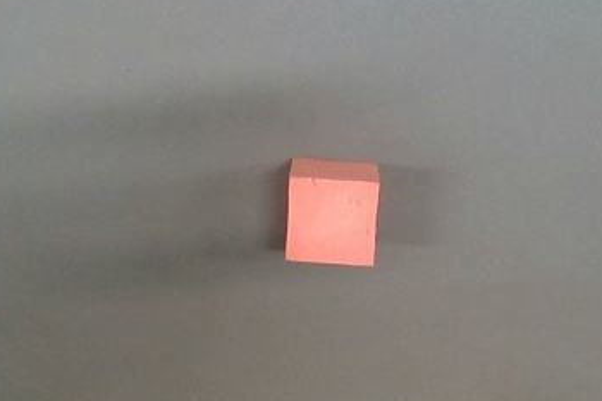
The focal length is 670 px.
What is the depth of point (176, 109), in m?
0.482
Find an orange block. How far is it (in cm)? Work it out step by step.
Position in the image: (332, 193)
Endpoints: (329, 262), (335, 162)
Size in pixels = √((335 − 329)² + (262 − 162)²) = 100 px
Real size ≈ 7.1 cm
Depth = focal length × real size / size in pixels = 670 × 7.1 / 100 = 47.6 cm
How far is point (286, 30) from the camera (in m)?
0.459
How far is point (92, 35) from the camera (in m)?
0.463
